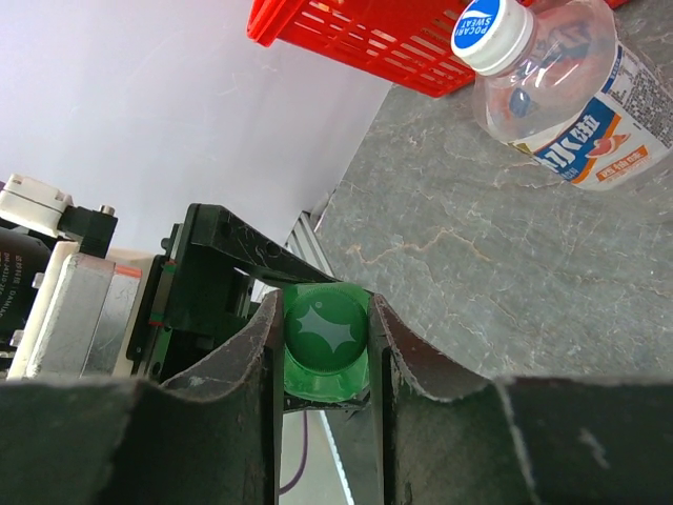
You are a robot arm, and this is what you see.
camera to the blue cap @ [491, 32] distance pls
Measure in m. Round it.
~0.17 m

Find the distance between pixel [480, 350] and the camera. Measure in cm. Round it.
~37 cm

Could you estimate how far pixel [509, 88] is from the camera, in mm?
~192 mm

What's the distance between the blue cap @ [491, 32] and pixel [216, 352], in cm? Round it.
~17 cm

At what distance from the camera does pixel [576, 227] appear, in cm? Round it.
~32 cm

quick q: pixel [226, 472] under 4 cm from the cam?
no

